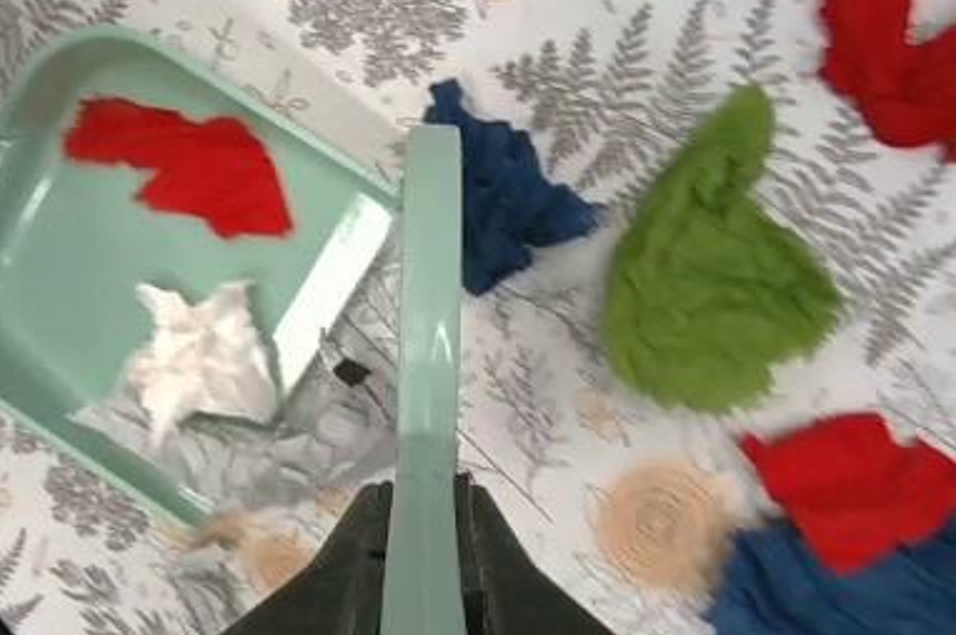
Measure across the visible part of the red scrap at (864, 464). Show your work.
True size ≈ 4.3 cm
Endpoints: (841, 415), (903, 544)
Size in pixels = sqrt((903 - 841)^2 + (544 - 415)^2) = 143 px
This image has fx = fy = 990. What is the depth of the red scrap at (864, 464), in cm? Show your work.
Distance = focal length * true size / size in pixels = 990 * 4.3 / 143 = 29.8 cm
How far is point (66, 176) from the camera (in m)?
0.350
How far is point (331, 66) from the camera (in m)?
0.346
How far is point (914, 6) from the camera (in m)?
0.296
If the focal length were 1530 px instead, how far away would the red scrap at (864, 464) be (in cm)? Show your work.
Distance = focal length * true size / size in pixels = 1530 * 4.3 / 143 = 46.0 cm
